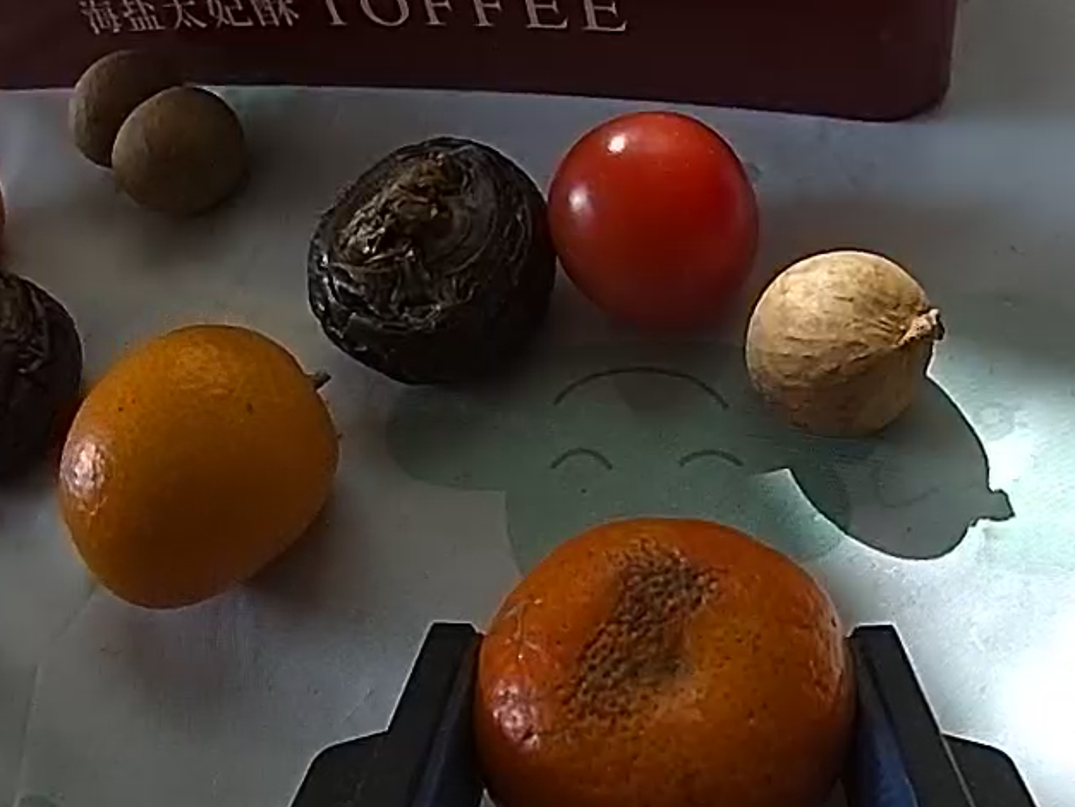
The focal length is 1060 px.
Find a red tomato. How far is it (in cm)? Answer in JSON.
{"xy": [653, 217], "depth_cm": 14.2}
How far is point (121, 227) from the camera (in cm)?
18.5
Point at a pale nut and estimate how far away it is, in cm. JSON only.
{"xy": [842, 340], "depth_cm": 13.1}
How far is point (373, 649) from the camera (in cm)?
13.6
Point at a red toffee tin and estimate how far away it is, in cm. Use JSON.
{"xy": [461, 28], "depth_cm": 17.9}
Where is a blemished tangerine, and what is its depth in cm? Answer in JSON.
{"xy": [667, 706], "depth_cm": 9.5}
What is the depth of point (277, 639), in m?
0.138
